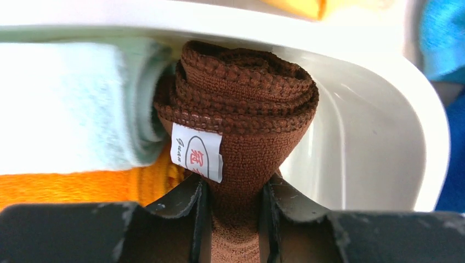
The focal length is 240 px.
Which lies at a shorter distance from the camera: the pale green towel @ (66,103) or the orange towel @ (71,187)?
pale green towel
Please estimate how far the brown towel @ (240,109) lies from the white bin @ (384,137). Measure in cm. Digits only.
6.9
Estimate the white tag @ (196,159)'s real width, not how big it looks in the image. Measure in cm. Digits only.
2.1
